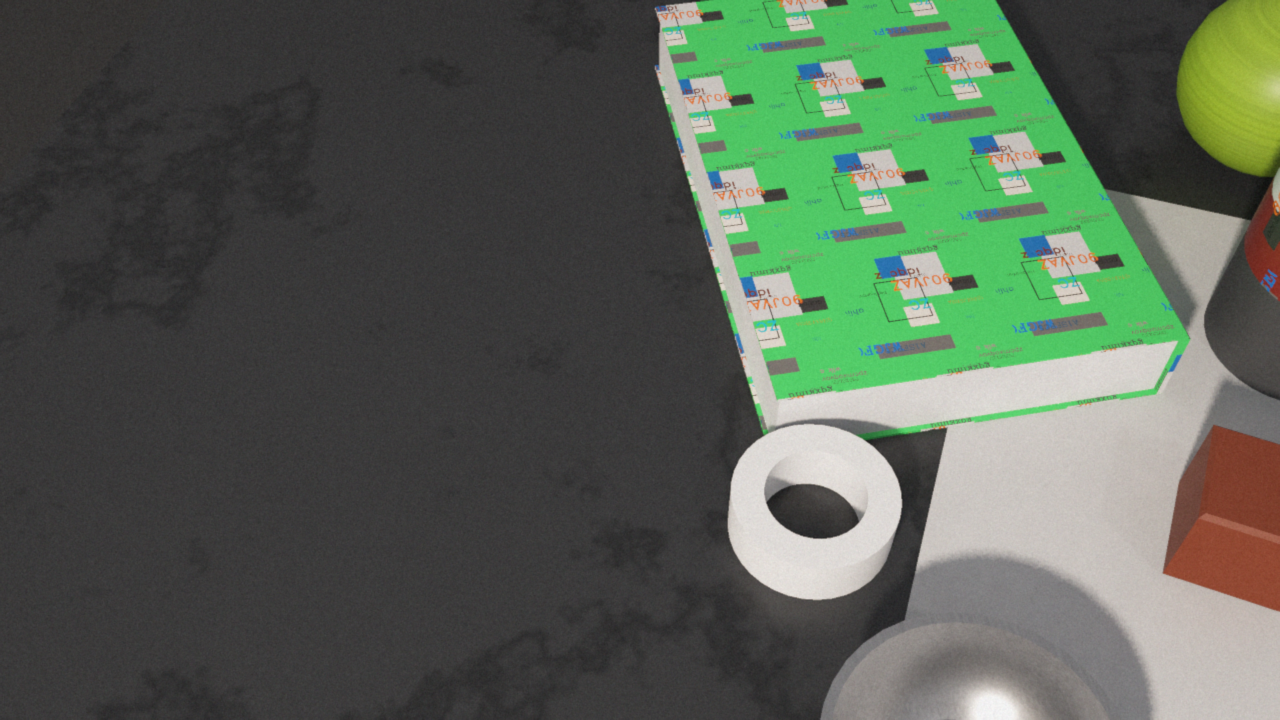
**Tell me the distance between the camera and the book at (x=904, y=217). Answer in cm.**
45.3 cm.

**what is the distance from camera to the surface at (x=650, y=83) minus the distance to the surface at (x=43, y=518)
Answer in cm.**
13.1 cm.

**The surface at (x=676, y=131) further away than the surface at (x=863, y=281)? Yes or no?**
Yes.

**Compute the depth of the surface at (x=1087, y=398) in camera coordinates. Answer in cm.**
44.1 cm.

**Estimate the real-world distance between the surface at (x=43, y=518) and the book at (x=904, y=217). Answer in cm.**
30.4 cm.

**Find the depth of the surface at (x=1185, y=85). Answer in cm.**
49.3 cm.

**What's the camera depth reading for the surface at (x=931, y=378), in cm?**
41.4 cm.

